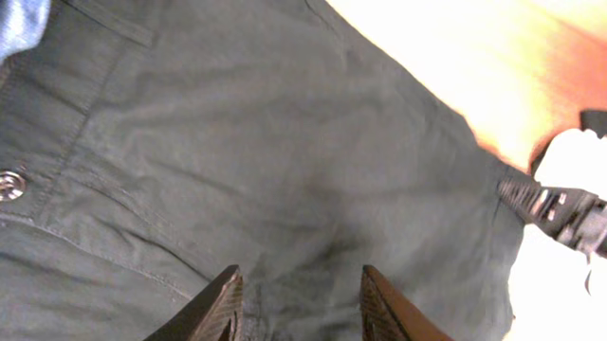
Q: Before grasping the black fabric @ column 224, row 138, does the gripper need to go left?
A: yes
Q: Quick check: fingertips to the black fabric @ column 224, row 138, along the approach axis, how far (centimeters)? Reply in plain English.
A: Moving straight along its axis, the tool tip reaches the level of the black fabric @ column 224, row 138 after 14.1 cm.
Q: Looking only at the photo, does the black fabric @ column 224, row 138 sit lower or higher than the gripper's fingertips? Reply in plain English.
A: In the photo, the black fabric @ column 224, row 138 appears higher than the gripper's fingertips.
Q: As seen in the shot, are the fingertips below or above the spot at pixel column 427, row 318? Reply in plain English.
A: In the shot, the fingertips are above the spot at pixel column 427, row 318.
